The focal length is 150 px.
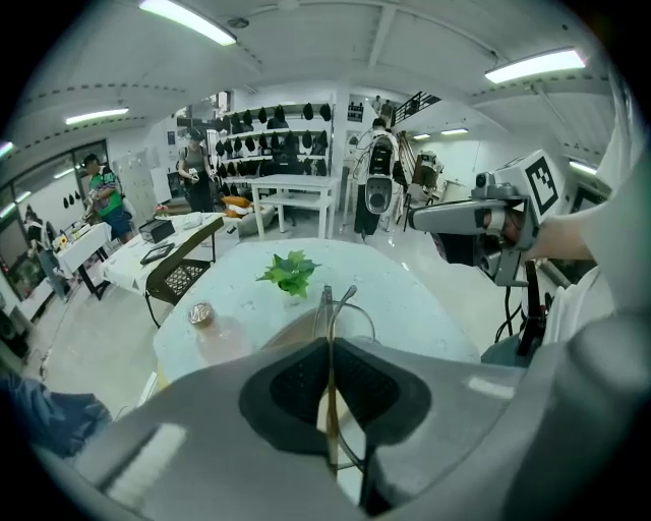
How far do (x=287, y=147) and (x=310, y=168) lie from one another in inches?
18.86

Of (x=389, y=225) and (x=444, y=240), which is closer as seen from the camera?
(x=444, y=240)

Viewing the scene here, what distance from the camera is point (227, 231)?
150.4cm

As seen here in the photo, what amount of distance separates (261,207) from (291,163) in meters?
0.760

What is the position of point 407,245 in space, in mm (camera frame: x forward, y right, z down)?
(2029, 1136, -232)

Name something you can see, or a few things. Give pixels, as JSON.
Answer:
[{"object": "glasses", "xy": [328, 311]}]

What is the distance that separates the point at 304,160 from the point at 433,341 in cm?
250.0

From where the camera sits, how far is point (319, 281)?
349mm

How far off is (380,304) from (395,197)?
206.1 centimetres

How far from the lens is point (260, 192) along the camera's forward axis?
2.320 m

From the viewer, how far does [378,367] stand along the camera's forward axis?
60mm

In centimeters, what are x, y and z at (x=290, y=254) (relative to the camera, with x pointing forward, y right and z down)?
(28.0, -6.8, -1.3)

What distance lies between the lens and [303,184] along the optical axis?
1153 mm

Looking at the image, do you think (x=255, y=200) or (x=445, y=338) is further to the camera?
(x=255, y=200)

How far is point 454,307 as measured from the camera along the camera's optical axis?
122.2 centimetres

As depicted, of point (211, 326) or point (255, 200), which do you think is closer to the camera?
point (211, 326)

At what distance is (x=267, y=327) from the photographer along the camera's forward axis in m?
0.246

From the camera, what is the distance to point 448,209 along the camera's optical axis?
0.123 m
